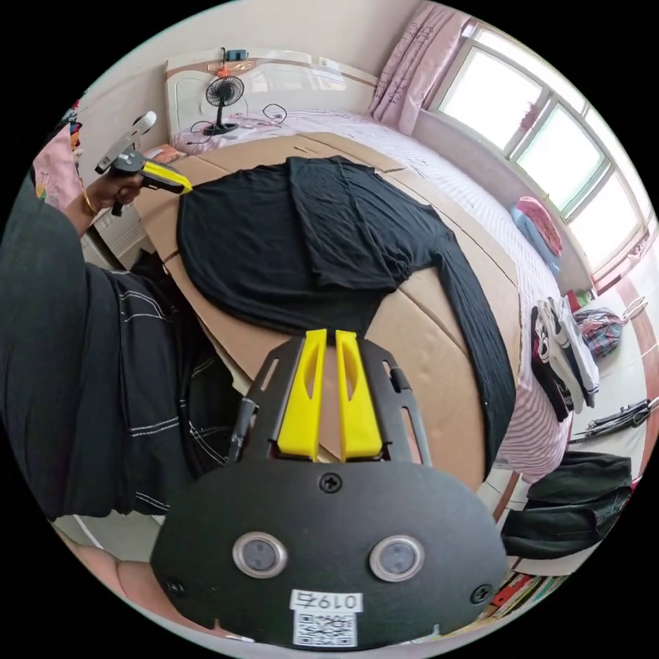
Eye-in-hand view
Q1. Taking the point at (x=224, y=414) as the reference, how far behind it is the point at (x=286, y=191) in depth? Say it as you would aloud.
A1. sixteen centimetres

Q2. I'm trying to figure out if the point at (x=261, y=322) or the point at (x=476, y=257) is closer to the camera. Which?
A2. the point at (x=261, y=322)

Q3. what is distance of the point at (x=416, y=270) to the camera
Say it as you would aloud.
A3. forty-four centimetres

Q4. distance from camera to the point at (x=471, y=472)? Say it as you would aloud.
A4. twenty-seven centimetres

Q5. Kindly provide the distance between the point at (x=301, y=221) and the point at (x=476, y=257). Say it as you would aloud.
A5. sixty-eight centimetres

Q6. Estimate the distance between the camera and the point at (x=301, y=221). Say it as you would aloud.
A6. thirty-nine centimetres

